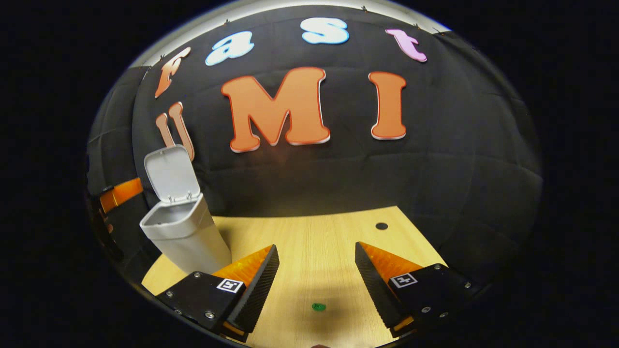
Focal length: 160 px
Tell me if the light wooden table near <314, 227> is farther away than the bin near <186, 234>. True or false? -> true
Is the surface at <281, 189> less than 89 cm out from the lens? True or false? -> true
What is the distance between the camera and the surface at <313, 120>? -> Approximately 42.7 cm.
Give the depth of the surface at <240, 227> relative to the camera. -> The surface at <240, 227> sits about 56.0 cm away.
the surface at <431, 166> or the surface at <239, 106> nearer to camera -> The surface at <239, 106> is closer to the camera.
Range to the surface at <422, 254>? -> Maybe 31.5 cm.
What distance separates the surface at <365, 122> from the camera? -> Somewhere near 43.9 cm.
